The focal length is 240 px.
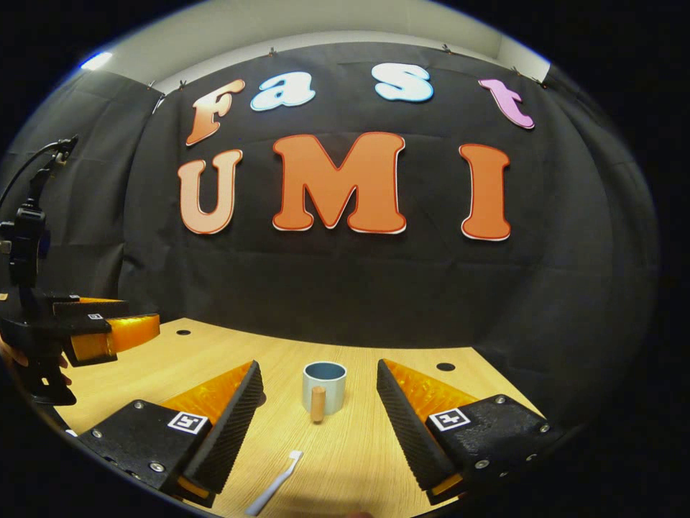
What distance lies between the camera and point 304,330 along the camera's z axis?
0.725 metres

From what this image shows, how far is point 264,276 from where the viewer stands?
2.293ft

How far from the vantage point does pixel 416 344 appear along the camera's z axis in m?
0.689

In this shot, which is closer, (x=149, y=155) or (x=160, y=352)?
(x=160, y=352)

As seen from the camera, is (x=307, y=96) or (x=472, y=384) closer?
(x=472, y=384)

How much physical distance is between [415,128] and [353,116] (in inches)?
7.30

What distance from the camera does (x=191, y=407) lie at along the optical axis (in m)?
0.065

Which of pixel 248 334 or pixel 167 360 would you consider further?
pixel 248 334

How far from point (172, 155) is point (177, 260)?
0.502 m

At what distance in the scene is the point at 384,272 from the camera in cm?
65.1

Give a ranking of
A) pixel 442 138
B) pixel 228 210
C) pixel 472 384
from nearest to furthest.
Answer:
pixel 472 384 → pixel 442 138 → pixel 228 210

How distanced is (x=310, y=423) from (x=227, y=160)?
82.5cm

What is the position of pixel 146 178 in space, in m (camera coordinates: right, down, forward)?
(-0.773, -0.385, 0.611)

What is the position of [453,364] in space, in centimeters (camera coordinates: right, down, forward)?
(28.5, 29.6, 48.4)

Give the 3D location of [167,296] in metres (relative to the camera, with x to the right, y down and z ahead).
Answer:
(-0.694, 0.168, 0.703)

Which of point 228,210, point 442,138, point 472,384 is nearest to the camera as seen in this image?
point 472,384

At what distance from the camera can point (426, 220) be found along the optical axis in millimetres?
603

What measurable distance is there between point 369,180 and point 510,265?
0.524 meters

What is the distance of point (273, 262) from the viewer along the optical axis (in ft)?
2.247

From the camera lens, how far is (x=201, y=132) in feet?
2.057

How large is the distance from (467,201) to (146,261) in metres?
1.129

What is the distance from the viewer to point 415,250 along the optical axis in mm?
626

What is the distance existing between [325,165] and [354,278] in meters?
0.373
